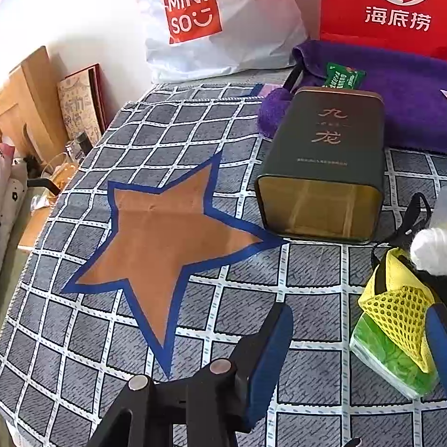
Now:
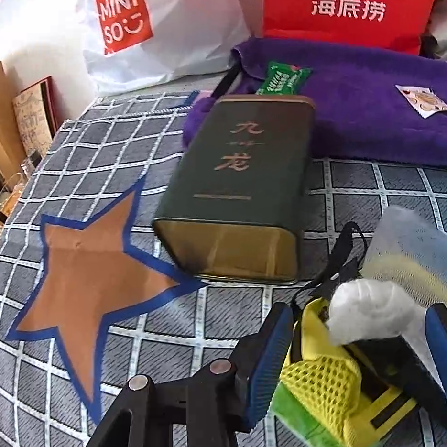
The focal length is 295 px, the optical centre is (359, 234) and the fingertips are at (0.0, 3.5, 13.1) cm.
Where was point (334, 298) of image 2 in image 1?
[414, 241]
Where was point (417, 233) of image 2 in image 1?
out of view
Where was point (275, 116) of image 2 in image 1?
[354, 106]
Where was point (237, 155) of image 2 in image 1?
[329, 132]
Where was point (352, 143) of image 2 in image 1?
[408, 136]
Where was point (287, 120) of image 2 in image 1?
[365, 109]
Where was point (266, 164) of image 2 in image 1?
[354, 140]
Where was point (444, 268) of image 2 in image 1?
out of view
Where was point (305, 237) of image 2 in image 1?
[381, 204]
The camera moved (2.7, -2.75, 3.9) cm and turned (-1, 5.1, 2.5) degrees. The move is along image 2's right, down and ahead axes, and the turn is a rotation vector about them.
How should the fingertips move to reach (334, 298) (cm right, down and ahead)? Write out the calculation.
Same point in image 1: (414, 241)
Lens distortion: small
Corrected for the turn = (414, 241) rotated by (1, -5.1, -2.5) degrees = (387, 234)
Disparity in y = 234 - 298 = -64 px
Pixels from centre = 234 - 234 = 0 px
Depth = (focal length * move down - pixels from centre * move ahead) / disparity = (295 * (-2.75) - 0 * 3.9) / (-64) = (-811.25 - 0) / (-64) = -811.25 / (-64) = 12.7 cm
Right of the camera = (x - centre x) * depth / focal length = (334 - 359) * 12.7 / 295 = -1.1 cm
Down from the camera = (y - centre y) * depth / focal length = (298 - 234) * 12.7 / 295 = 2.8 cm
From the fingertips = (right, down, depth) - fingertips = (-1.1, 2.8, 12.7) - (0.0, 3.5, 13.1) = (-1.1, -0.7, -0.4) cm
If I closed now, would that point be between the fingertips? yes
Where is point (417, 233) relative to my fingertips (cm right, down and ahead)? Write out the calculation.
Same point in image 1: out of view, so can't triangulate
Depth: about 18.6 cm
Right of the camera = (x - centre x) * depth / focal length = (417 - 359) * 18.6 / 295 = 3.7 cm
Down from the camera = (y - centre y) * depth / focal length = (233 - 234) * 18.6 / 295 = -0.1 cm
From the fingertips = (right, down, depth) - fingertips = (3.7, -0.1, 18.6) - (0.0, 3.5, 13.1) = (3.7, -3.6, 5.5) cm
If I closed now, would that point be between the fingertips? no
